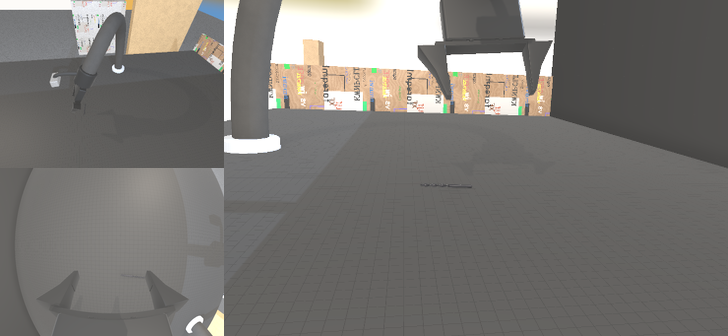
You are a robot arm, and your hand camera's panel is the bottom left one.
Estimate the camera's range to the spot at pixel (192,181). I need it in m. about 0.196 metres
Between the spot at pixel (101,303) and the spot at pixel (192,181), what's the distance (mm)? about 534 millimetres
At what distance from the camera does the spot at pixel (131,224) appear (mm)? about 231 millimetres
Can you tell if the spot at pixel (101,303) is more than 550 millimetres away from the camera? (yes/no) no
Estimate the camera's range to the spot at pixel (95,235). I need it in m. about 0.241 metres
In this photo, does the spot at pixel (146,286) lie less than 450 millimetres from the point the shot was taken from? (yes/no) yes
